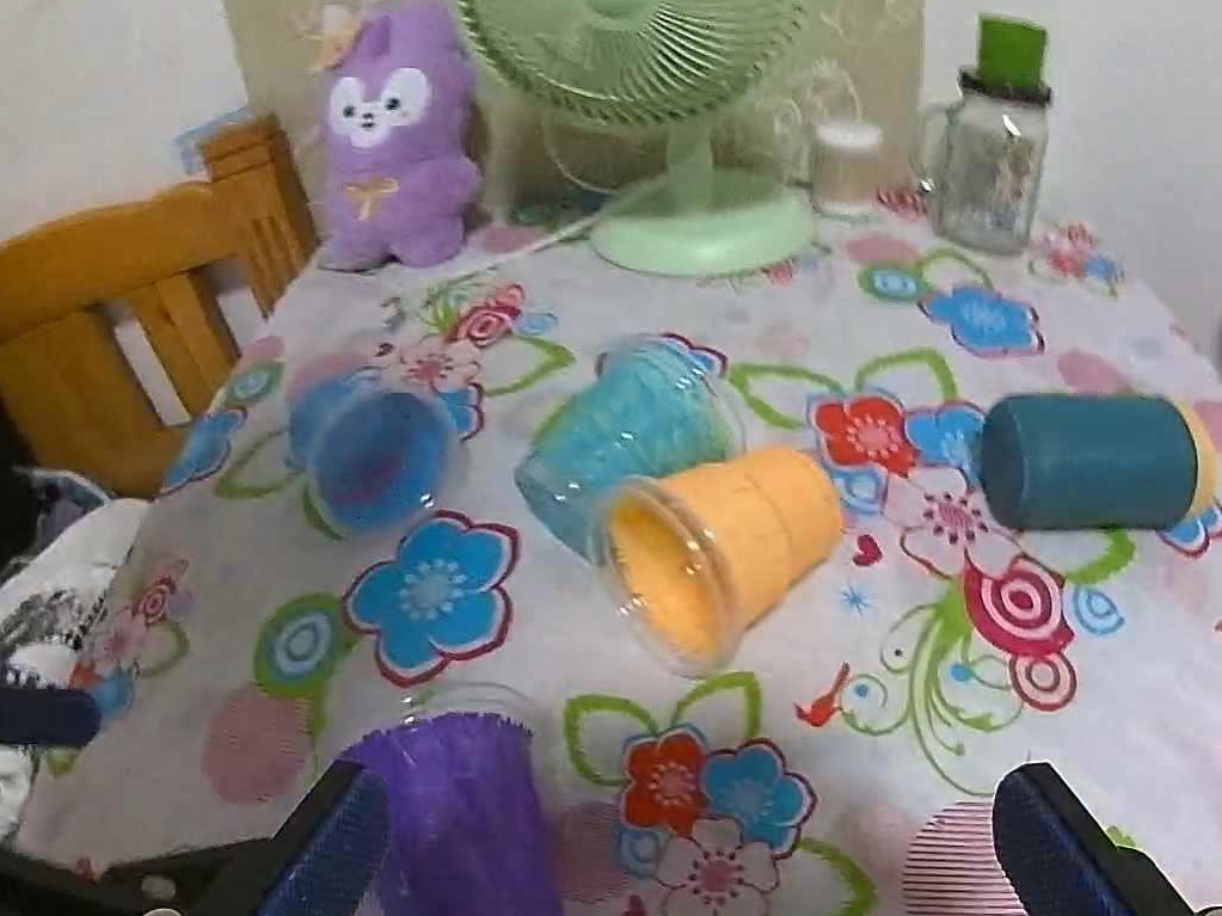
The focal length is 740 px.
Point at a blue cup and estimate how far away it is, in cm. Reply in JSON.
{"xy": [375, 455], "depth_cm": 33.7}
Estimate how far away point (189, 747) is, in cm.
26.5
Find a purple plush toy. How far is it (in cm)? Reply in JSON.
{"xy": [399, 127], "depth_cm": 45.2}
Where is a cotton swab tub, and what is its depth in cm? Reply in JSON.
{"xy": [847, 168], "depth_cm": 51.0}
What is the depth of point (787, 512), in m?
0.267
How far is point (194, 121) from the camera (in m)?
0.477
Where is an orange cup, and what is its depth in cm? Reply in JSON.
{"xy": [716, 539], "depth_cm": 24.0}
